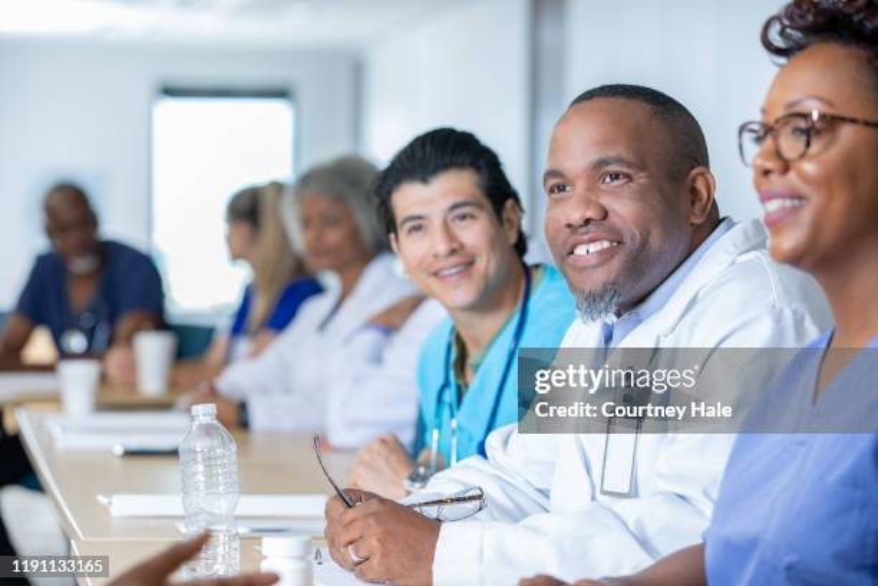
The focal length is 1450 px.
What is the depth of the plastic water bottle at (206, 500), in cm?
207.0
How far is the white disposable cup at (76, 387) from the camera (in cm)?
402.3
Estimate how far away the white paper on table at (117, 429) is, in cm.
358.8
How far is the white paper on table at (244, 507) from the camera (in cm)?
237.3
